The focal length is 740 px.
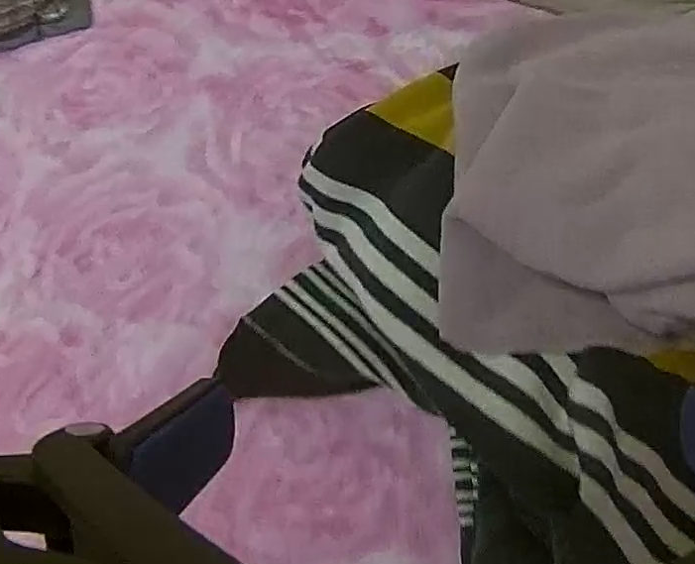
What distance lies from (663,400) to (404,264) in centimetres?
10.6

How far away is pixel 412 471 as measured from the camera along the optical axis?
0.325 meters

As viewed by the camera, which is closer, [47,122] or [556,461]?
[556,461]

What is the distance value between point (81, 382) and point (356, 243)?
0.171m

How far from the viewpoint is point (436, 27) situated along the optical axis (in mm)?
430

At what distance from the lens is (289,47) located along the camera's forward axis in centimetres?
43.3

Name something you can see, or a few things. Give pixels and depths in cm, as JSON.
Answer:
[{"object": "striped garment", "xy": [530, 402], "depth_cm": 24.6}]

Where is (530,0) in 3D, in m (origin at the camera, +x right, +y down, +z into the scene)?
(0.109, -0.171, 0.419)

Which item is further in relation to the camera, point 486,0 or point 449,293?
point 486,0

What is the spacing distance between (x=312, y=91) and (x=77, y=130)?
147 millimetres

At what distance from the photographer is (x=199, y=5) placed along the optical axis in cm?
45.5

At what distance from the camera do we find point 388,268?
0.917 feet

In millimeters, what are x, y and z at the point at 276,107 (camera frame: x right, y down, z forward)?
(-42, -98, 416)

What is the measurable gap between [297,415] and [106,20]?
29.6 centimetres

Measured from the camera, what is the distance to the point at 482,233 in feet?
0.801

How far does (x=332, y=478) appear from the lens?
1.080 feet

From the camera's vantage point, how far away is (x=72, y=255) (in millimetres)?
393

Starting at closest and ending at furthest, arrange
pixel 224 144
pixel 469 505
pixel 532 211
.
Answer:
pixel 532 211 → pixel 469 505 → pixel 224 144
